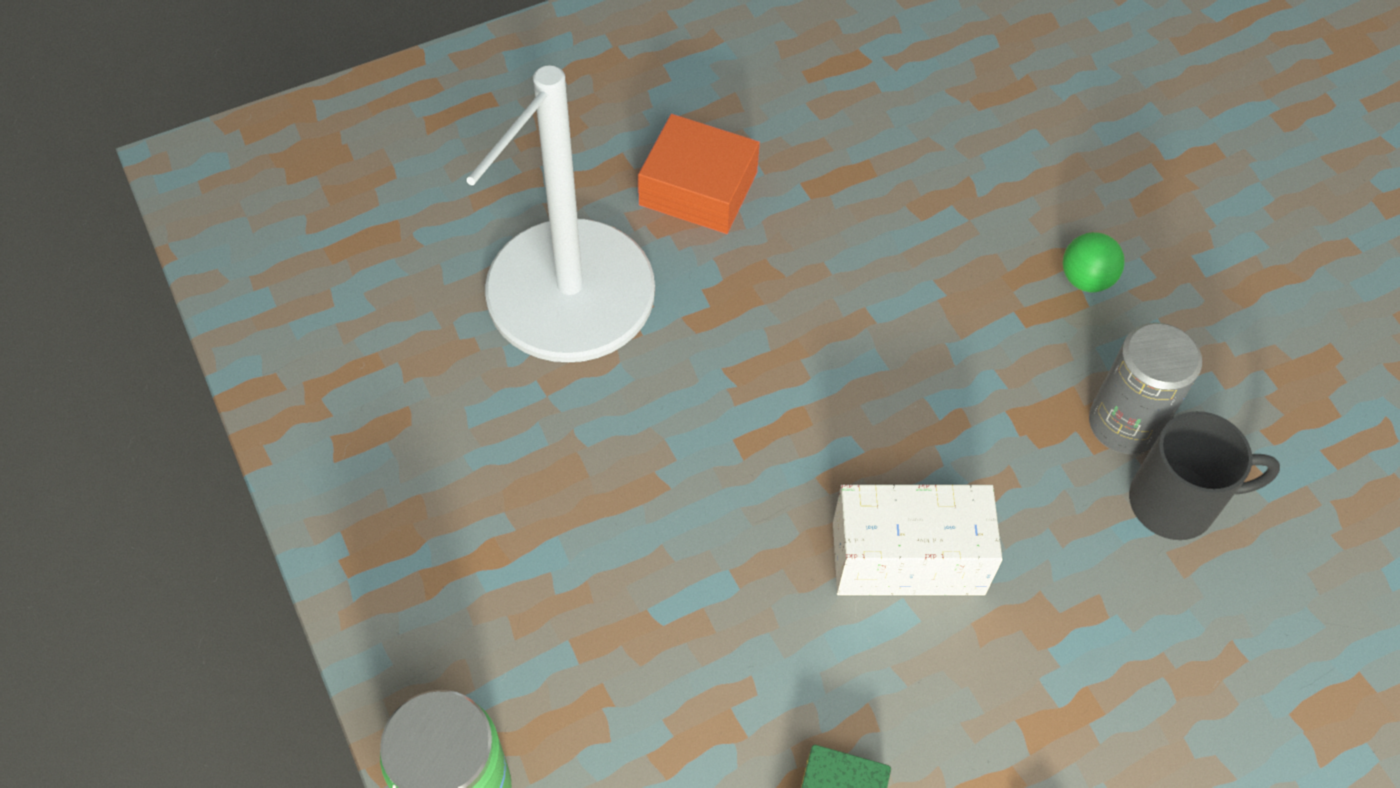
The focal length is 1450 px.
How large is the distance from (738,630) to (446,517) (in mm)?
272

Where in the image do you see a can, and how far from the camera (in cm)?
(1144,387), 120.3 cm

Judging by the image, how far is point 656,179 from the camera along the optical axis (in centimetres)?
138.5

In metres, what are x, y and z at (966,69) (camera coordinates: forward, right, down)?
(1.530, 0.282, -0.343)

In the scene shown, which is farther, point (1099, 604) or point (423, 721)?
point (1099, 604)

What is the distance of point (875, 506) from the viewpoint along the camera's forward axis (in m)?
1.184

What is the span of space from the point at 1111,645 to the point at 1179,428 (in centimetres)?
19.3

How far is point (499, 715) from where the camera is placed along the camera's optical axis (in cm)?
116.5

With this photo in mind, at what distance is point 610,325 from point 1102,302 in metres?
0.470

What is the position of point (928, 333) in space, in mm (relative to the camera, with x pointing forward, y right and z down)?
(1360, 215, -57)

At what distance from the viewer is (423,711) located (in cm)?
103.6

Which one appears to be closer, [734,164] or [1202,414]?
[1202,414]

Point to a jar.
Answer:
(442, 745)

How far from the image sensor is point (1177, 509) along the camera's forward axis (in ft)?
3.979

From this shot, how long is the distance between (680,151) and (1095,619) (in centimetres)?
58.2

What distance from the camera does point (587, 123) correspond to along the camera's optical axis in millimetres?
1482

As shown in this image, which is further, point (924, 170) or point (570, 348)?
point (924, 170)

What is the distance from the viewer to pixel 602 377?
4.358 ft

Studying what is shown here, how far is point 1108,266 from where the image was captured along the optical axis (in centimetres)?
134.3
